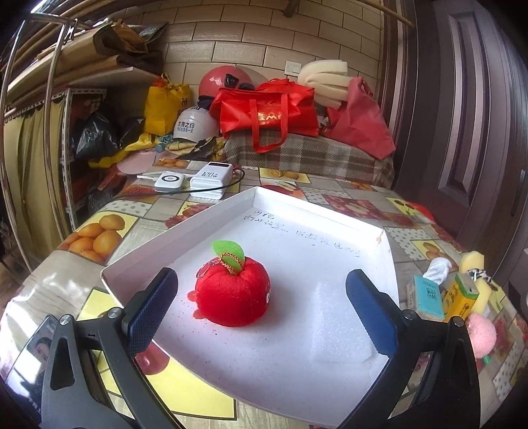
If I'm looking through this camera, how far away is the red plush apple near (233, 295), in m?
0.14 m
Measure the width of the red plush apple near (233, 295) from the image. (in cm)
6 cm
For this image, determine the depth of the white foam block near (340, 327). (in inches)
7 in
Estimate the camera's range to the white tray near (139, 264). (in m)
0.17 m
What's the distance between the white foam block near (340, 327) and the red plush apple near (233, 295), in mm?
114 mm
